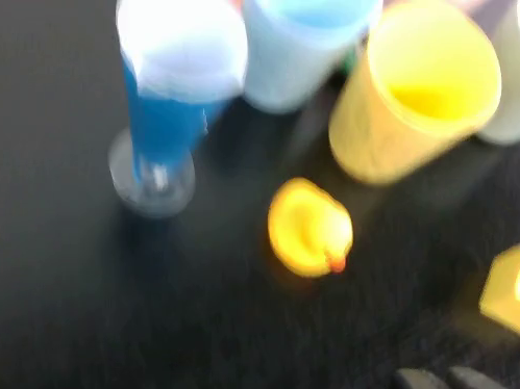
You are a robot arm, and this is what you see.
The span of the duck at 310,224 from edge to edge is 5.3 centimetres.
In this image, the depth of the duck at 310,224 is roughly 37.8 centimetres.
